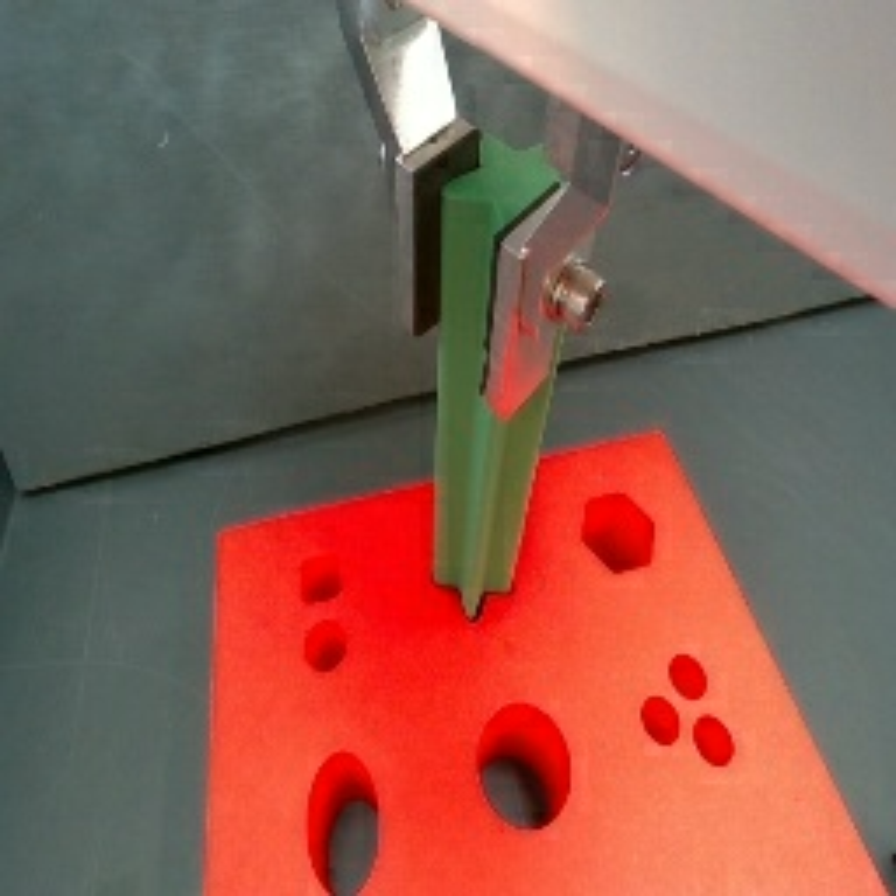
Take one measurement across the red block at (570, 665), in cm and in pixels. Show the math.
Physical span ≈ 23.3 cm
Edges: (215, 665), (775, 665)
Span in pixels = 775 - 215 = 560 px
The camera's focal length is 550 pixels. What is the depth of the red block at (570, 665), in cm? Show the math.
Depth = focal length · physical span / span in pixels = 550 · 23.3 / 560 = 22.9 cm
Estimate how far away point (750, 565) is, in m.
0.308
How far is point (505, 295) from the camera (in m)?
0.119
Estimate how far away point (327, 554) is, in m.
0.254
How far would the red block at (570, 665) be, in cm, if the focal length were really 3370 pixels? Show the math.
Depth = focal length · physical span / span in pixels = 3370 · 23.3 / 560 = 140.2 cm
